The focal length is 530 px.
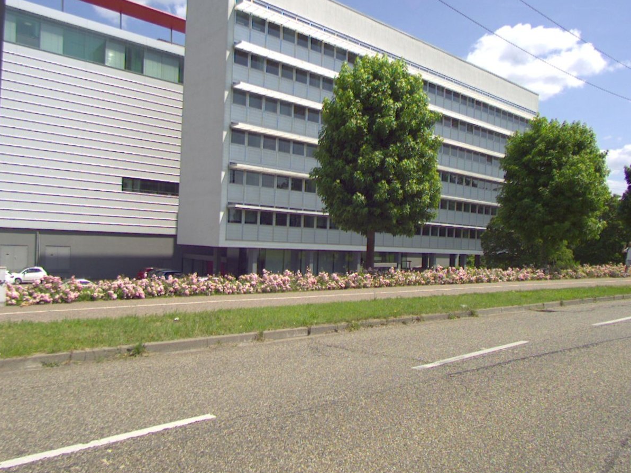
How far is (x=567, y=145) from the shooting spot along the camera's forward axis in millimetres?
26103

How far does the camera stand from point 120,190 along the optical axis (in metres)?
55.8

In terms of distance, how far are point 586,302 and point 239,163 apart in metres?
33.4

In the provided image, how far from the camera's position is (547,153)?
26.2 metres

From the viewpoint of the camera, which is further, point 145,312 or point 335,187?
point 335,187

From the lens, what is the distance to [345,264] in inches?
683

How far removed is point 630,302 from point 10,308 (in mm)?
16141

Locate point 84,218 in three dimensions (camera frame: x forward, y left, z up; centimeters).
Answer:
(5317, 2417, 180)

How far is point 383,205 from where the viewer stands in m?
18.4

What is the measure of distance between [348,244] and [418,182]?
36740 millimetres

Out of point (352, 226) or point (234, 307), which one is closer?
point (234, 307)

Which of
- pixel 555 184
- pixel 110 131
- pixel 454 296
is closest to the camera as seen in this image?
pixel 454 296

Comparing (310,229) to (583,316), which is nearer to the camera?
(583,316)

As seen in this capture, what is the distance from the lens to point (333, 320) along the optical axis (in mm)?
9632

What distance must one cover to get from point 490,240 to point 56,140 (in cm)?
4507

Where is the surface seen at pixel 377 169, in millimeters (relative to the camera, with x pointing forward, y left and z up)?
(18416, -2094, 2237)

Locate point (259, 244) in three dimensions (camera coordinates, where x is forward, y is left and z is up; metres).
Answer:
(48.13, 5.17, -0.76)

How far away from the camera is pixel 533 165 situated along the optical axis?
27.2 metres

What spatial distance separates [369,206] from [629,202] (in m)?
24.2

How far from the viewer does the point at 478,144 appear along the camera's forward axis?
70.9 m

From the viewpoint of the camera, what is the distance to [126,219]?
5636cm

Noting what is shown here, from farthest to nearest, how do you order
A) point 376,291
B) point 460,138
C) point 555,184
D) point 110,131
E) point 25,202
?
1. point 460,138
2. point 110,131
3. point 25,202
4. point 555,184
5. point 376,291

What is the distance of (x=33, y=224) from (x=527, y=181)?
146 ft
